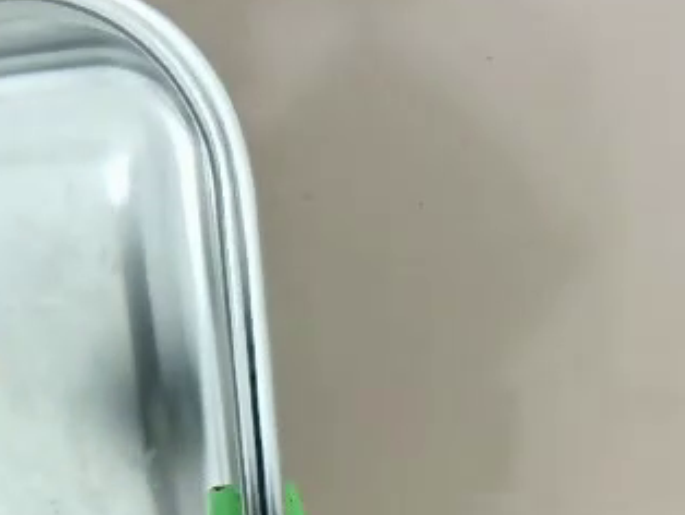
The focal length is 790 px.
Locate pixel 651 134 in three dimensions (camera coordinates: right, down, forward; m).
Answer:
(0.065, -0.027, 0.158)

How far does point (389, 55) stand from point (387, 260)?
4.0cm

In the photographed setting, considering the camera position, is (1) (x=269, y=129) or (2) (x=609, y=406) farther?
(2) (x=609, y=406)

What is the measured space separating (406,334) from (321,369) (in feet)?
0.06

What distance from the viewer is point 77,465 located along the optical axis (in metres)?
0.15

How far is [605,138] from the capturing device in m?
0.16

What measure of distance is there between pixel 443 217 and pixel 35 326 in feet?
0.27

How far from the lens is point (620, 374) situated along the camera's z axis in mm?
168

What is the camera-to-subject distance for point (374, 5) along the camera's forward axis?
145 millimetres

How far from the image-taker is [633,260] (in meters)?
0.16

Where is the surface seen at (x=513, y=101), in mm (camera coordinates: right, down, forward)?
(34, -31, 153)

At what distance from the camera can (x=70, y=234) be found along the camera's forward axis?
0.14m

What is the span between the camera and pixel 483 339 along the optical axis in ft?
0.53

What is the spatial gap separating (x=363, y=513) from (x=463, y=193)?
71 mm

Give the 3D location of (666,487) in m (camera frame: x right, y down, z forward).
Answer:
(0.080, 0.054, 0.176)

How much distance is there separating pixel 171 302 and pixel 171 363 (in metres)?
0.01

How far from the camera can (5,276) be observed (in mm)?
140

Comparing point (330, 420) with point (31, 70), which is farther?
point (330, 420)

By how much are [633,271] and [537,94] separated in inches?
1.71

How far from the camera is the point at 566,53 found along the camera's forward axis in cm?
15.3

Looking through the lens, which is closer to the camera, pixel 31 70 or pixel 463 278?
pixel 31 70
